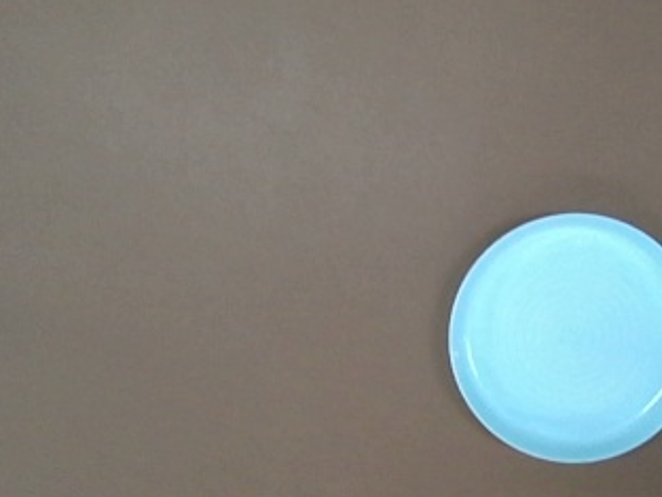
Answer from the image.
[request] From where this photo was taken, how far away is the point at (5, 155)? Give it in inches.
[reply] Approximately 27.4 inches.
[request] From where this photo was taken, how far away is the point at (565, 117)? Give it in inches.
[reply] Approximately 23.6 inches.
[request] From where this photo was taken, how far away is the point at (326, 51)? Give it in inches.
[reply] Approximately 25.1 inches.
